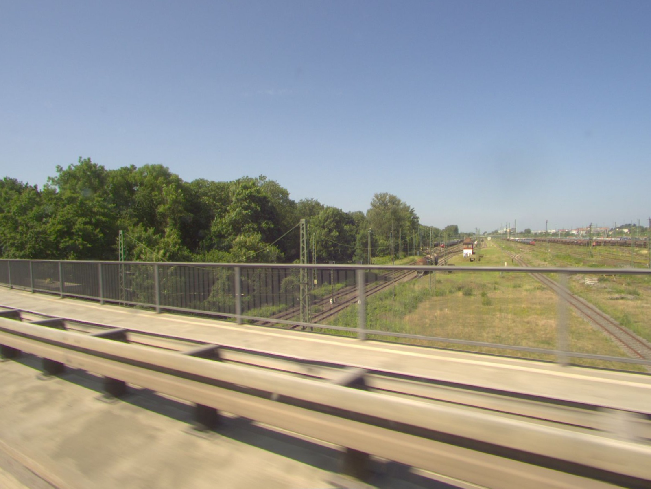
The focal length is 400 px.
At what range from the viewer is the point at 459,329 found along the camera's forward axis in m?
41.2

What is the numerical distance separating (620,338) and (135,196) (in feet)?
237

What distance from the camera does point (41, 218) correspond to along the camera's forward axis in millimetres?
51595

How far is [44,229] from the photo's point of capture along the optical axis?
45.9m

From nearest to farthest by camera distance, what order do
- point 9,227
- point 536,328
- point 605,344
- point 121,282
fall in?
point 121,282 → point 605,344 → point 536,328 → point 9,227

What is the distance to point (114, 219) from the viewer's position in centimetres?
5986

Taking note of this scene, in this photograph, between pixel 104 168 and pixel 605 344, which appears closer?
pixel 605 344

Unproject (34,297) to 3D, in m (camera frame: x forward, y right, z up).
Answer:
(11.39, -8.17, -1.43)

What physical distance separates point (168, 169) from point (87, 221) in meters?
22.2

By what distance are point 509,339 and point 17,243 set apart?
2108 inches

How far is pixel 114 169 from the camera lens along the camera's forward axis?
7912 centimetres

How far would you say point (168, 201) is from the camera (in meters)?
77.6

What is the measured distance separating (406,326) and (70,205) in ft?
152

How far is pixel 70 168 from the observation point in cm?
7002

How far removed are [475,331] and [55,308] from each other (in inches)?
1506

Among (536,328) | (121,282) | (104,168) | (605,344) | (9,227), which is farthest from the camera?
(104,168)

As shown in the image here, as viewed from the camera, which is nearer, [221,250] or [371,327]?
[371,327]

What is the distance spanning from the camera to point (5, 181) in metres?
64.9

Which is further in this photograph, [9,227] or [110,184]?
[110,184]

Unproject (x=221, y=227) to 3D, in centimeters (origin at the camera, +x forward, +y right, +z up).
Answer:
(7647, -1979, 297)

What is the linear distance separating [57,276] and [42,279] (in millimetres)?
1204

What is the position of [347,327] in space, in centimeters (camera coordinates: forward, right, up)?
(4212, 232, -845)

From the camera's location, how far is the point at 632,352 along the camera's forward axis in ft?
110
